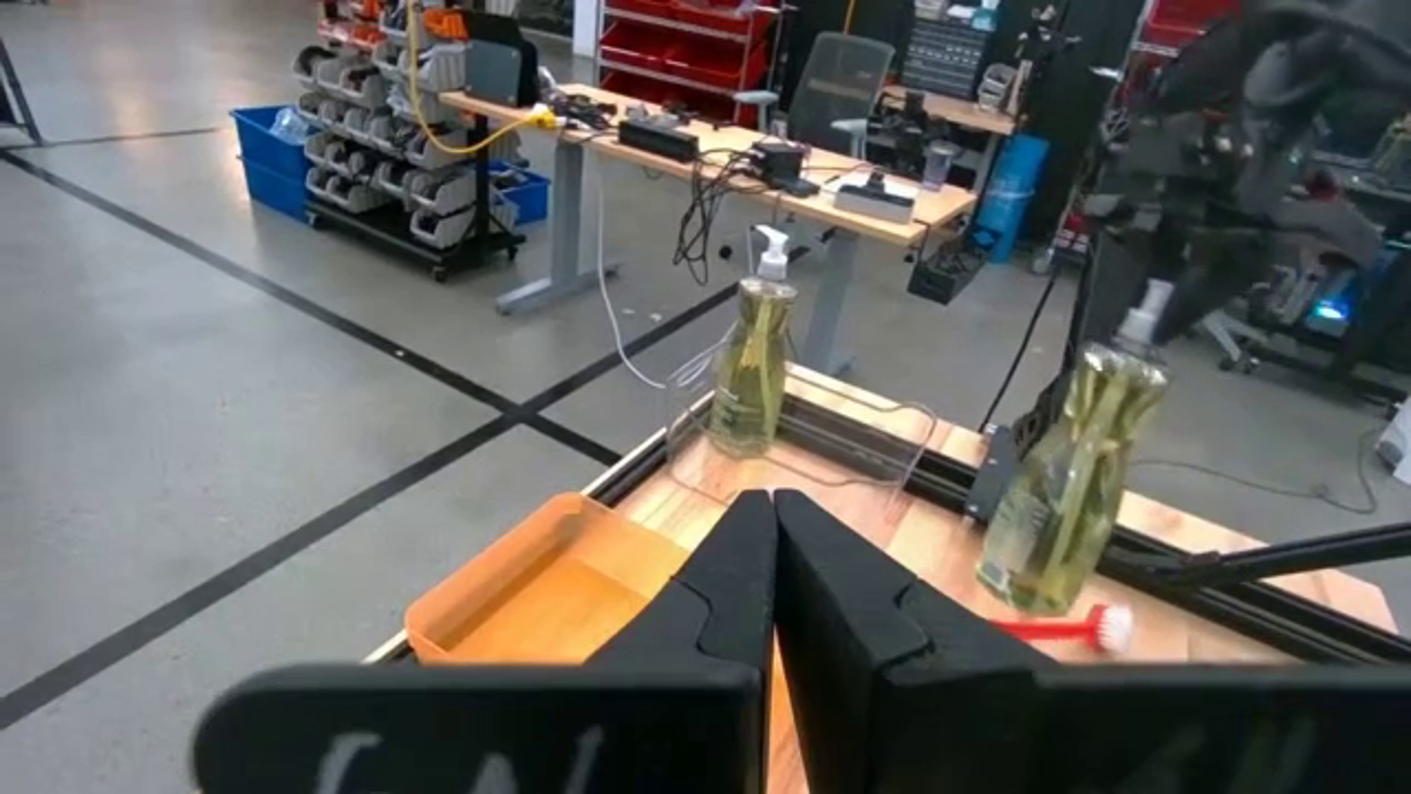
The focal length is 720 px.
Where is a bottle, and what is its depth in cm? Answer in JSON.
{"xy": [746, 406], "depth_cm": 74.6}
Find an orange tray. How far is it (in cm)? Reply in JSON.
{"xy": [536, 603], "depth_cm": 59.1}
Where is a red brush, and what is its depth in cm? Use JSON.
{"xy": [1110, 625], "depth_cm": 62.0}
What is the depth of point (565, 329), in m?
2.814
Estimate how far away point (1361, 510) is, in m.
2.542
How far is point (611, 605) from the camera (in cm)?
60.3
